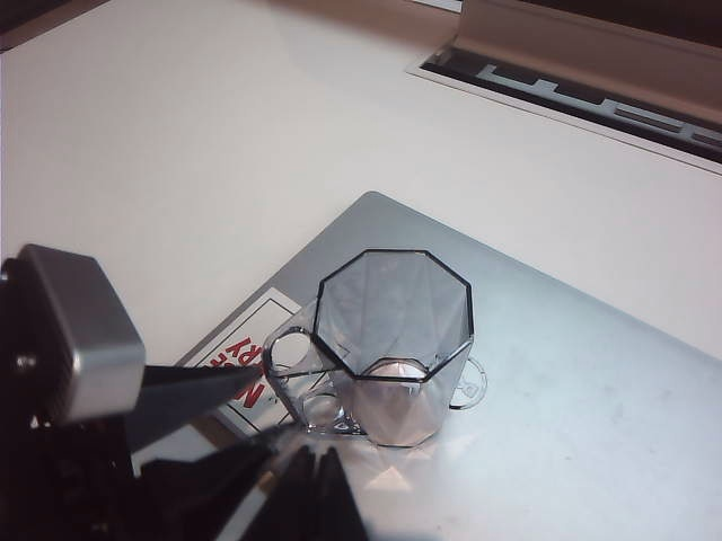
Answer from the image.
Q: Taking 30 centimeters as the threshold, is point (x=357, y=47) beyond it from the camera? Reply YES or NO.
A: YES
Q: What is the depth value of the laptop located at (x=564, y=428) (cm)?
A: 31.1 centimeters
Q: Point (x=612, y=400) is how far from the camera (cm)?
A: 32.0 centimeters
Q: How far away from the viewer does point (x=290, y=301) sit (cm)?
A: 38.4 centimeters
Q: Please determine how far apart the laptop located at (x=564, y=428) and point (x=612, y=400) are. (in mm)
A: 37 millimeters
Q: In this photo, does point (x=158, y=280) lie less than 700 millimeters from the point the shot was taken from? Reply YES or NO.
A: YES
